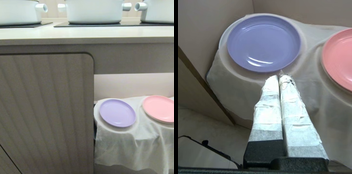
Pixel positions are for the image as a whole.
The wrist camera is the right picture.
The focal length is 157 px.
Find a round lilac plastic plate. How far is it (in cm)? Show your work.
Position in the image: (264, 42)
Edge pixels: (227, 51), (300, 34)
Size in pixels = sqrt((300 - 227)^2 + (51 - 34)^2) = 75 px
True size ≈ 20.2 cm
Distance = focal length * true size / size in pixels = 157 * 20.2 / 75 = 42.3 cm
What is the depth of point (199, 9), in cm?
35.9
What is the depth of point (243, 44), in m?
0.439
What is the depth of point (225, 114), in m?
0.633
